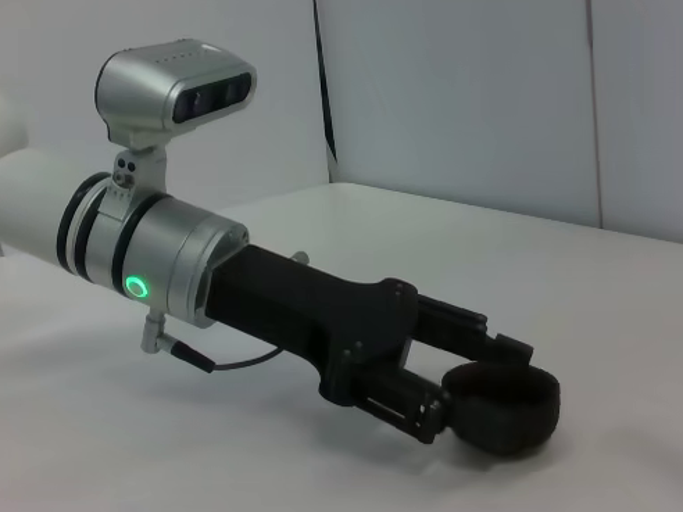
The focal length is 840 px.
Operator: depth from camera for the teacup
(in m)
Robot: ~0.364 m
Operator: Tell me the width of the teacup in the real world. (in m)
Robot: ~0.051 m
